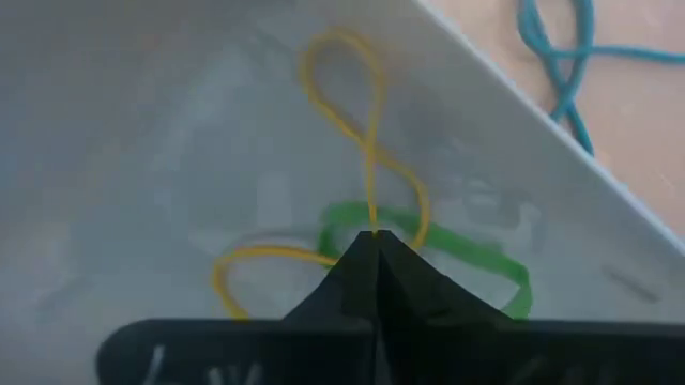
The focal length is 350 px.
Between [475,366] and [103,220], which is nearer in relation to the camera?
[475,366]

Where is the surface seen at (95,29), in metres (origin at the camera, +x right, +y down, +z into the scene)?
(-0.075, -0.049, 0.106)

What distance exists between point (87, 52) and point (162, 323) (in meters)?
0.11

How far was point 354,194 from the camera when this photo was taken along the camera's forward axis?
0.12 metres

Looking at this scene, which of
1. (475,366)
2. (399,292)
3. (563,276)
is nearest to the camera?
(475,366)

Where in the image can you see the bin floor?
(127, 127)

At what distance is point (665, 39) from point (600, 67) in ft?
0.06

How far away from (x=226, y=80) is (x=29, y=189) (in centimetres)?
8.2

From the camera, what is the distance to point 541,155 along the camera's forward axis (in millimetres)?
112

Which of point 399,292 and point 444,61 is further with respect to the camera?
point 444,61

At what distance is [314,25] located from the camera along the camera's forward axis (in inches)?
4.03

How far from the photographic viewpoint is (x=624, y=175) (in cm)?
11.3

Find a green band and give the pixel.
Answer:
[470, 257]

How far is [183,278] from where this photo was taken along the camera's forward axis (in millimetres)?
127

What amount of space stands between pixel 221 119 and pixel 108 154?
41 mm

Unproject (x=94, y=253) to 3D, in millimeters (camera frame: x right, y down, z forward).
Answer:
(-89, 23, 124)

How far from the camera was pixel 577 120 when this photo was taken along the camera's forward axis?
0.355ft

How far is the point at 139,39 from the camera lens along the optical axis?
0.10 m

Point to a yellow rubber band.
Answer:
(343, 74)

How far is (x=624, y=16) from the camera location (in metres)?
0.10
